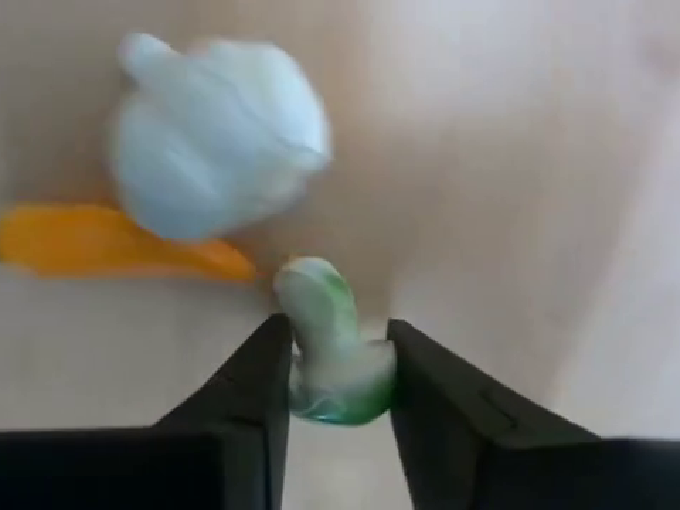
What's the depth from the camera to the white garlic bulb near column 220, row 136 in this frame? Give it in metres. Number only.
0.069

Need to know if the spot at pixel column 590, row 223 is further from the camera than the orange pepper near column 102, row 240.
Yes.

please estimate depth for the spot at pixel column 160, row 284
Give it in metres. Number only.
0.104

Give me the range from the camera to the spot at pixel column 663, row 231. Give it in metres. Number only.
0.113

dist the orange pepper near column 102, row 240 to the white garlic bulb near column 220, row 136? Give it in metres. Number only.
0.036

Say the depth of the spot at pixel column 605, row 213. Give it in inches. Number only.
4.3

